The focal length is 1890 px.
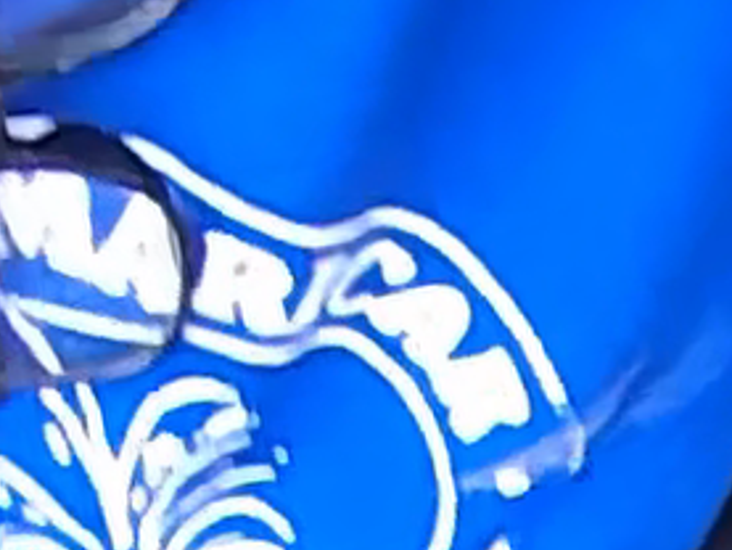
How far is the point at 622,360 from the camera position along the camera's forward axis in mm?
313

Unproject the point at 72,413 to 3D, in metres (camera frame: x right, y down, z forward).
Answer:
(-0.049, 0.023, 0.312)

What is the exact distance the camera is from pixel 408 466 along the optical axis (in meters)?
0.331

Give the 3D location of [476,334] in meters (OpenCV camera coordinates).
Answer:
(0.018, 0.010, 0.307)

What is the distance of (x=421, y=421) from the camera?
324mm

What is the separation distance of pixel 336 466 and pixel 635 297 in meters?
0.064

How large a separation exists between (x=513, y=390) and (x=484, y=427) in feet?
0.035

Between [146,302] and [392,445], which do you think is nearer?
[146,302]

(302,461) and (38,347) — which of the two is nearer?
(38,347)

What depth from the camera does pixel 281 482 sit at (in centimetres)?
33.4

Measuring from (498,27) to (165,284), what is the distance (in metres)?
0.068

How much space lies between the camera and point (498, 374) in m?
0.311

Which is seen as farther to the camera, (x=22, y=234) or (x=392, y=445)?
(x=392, y=445)

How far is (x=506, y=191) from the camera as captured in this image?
27.3 centimetres

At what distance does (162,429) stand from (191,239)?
44 mm

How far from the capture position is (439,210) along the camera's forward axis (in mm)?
280

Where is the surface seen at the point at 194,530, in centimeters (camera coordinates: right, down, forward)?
(-3.1, 4.6, 33.9)

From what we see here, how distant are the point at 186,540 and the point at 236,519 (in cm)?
1.0

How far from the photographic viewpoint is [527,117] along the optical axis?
0.260 m

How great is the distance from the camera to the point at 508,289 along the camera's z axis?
0.977ft
